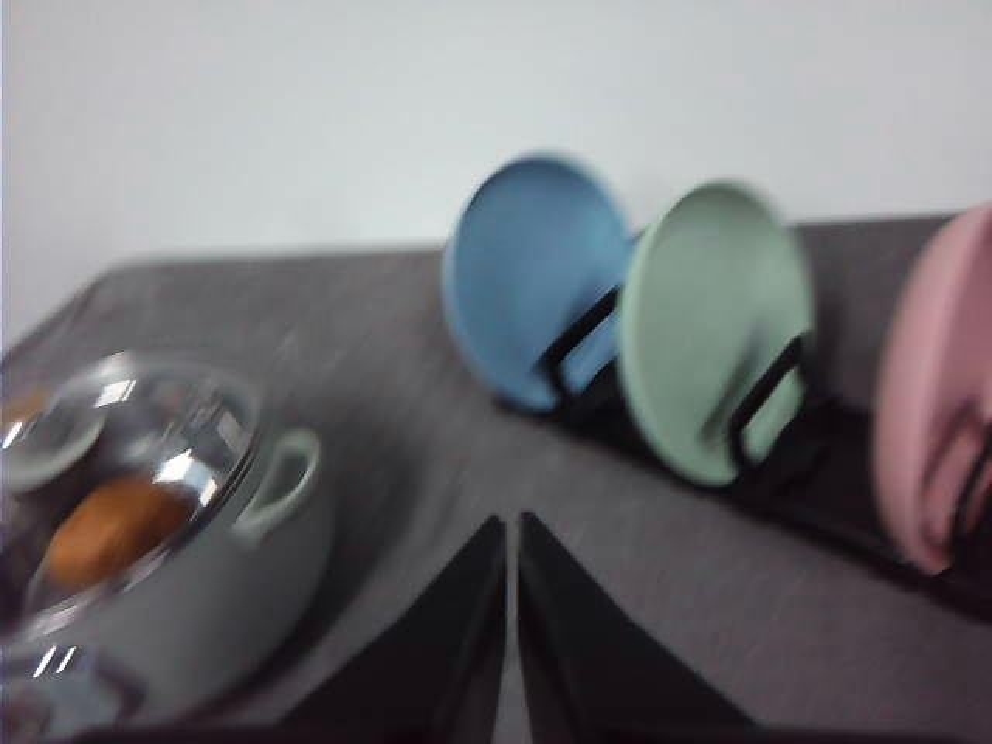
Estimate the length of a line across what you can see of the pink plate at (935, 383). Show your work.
Physical size ~ 17.5 cm
Opposite edges: (921, 568), (949, 224)
Apparent size = sqrt((949 - 921)**2 + (568 - 224)**2) = 345 px
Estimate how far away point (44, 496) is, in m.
0.520
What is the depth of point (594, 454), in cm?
54.6
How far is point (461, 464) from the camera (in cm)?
56.9
